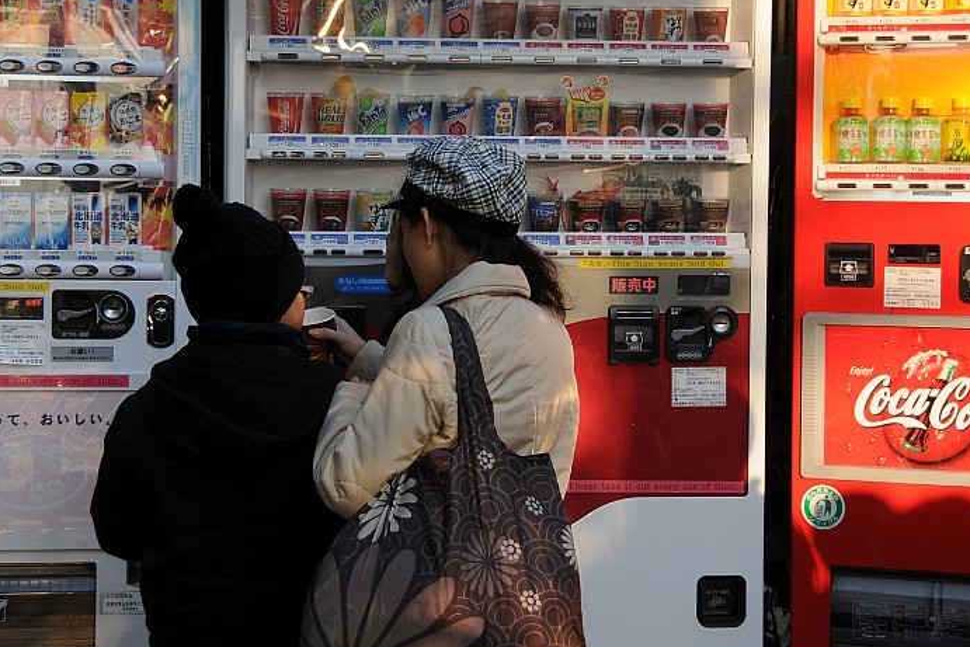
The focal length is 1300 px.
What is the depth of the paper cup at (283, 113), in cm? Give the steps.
Opposite edges: (286, 93), (286, 134)
Physical size ≈ 11.8 cm
Apparent size = 134 - 93 = 41 px
Distance = focal length * physical size / apparent size = 1300 * 11.8 / 41 = 374.1 cm
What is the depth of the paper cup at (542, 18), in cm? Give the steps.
Opposite edges: (542, 1), (542, 40)
Physical size ≈ 11.1 cm
Apparent size = 40 - 1 = 39 px
Distance = focal length * physical size / apparent size = 1300 * 11.1 / 39 = 370.0 cm
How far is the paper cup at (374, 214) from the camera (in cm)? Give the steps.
Opposite edges: (374, 192), (374, 232)
Physical size ≈ 11.7 cm
Apparent size = 232 - 192 = 40 px
Distance = focal length * physical size / apparent size = 1300 * 11.7 / 40 = 380.2 cm
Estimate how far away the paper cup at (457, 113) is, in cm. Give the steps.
Opposite edges: (457, 96), (457, 136)
Physical size ≈ 11.5 cm
Apparent size = 136 - 96 = 40 px
Distance = focal length * physical size / apparent size = 1300 * 11.5 / 40 = 373.8 cm
